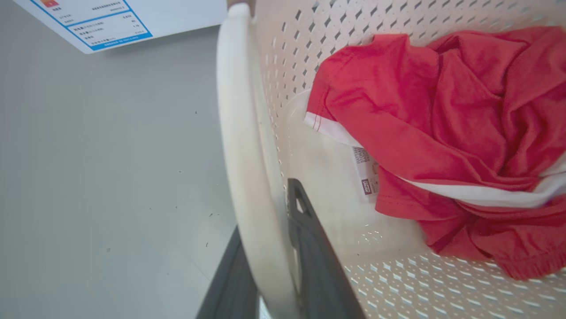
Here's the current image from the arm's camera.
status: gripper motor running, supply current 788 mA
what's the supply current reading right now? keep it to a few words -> 788 mA
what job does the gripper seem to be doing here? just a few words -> handling laundry
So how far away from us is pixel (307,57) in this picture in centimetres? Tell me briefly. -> 17.5 cm, roughly.
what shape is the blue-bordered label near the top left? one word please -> rectangular
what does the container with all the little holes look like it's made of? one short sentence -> it looks like it's made of plastic.
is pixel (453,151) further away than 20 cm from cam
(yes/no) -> no
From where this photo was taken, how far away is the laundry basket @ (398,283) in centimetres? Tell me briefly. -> Close to 15.8 cm.
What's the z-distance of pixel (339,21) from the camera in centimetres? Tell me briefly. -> Around 15.3 cm.
